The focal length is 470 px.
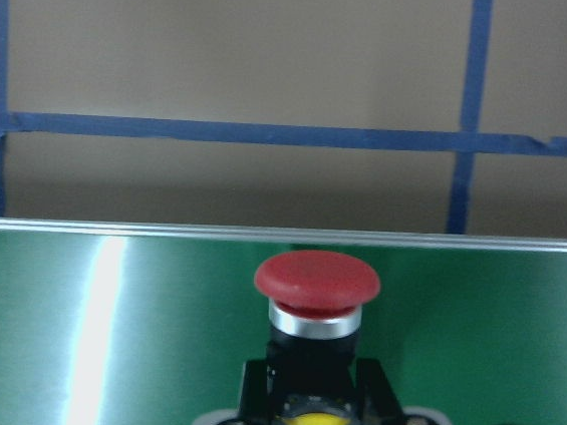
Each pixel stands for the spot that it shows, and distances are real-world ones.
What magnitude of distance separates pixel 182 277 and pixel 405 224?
0.12 m

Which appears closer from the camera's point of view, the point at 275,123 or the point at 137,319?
the point at 137,319

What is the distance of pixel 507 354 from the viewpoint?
0.18m

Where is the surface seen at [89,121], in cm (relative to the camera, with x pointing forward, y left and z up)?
(24.5, 10.2, 4.8)

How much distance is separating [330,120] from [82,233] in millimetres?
132

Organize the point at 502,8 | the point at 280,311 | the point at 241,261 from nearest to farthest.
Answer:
the point at 280,311
the point at 241,261
the point at 502,8

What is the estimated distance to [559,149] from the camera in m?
0.24

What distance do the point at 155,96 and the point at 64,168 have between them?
62mm

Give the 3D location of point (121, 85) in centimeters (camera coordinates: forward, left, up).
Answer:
(24.2, 8.4, 6.6)

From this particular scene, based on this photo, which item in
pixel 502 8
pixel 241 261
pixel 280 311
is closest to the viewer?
pixel 280 311

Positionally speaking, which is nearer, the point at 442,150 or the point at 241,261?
the point at 241,261

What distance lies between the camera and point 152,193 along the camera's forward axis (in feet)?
0.82

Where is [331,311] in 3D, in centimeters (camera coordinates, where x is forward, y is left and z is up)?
(14.3, -1.5, -3.0)

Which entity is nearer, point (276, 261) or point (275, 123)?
point (276, 261)

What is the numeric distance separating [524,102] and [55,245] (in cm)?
22.9

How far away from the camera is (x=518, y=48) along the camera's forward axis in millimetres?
236

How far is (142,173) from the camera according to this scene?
247 millimetres

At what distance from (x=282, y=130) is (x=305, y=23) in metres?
0.05

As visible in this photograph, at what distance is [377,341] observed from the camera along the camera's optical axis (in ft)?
0.60

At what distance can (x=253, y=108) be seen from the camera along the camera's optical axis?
242 millimetres

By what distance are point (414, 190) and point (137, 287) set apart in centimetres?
14.7

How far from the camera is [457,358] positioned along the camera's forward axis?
0.18 m

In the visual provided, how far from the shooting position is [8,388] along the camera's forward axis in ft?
0.62
